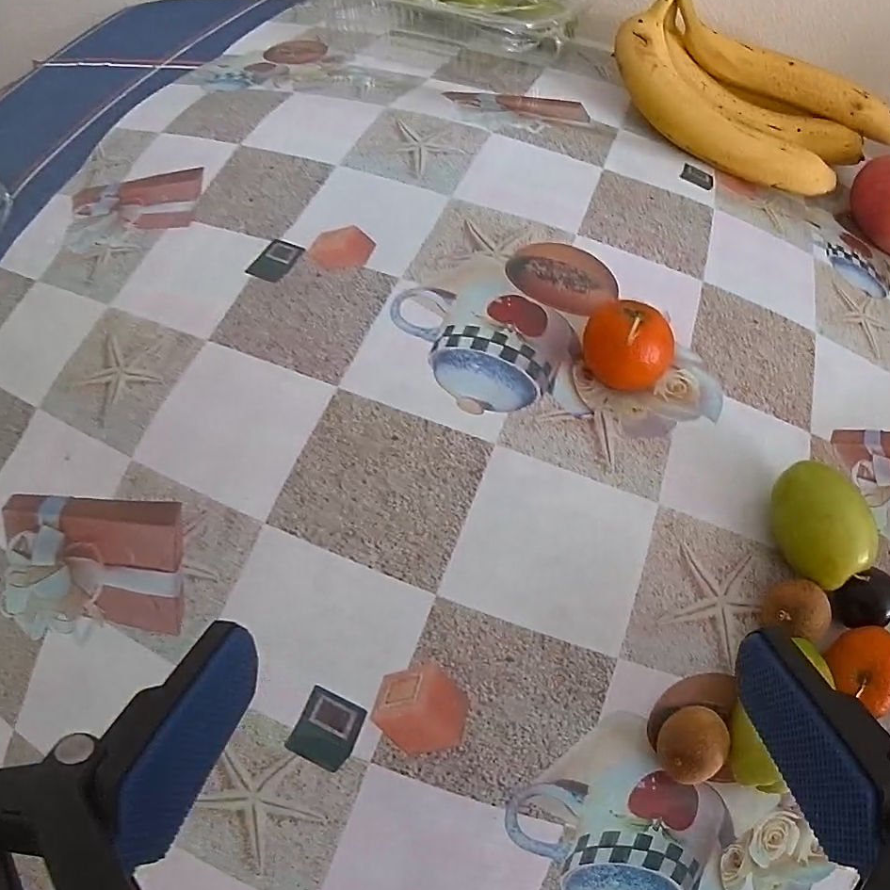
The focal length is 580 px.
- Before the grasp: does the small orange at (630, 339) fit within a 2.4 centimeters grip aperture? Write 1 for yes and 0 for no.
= 0
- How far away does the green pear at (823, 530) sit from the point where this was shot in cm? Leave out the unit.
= 18
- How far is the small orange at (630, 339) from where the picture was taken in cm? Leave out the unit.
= 21
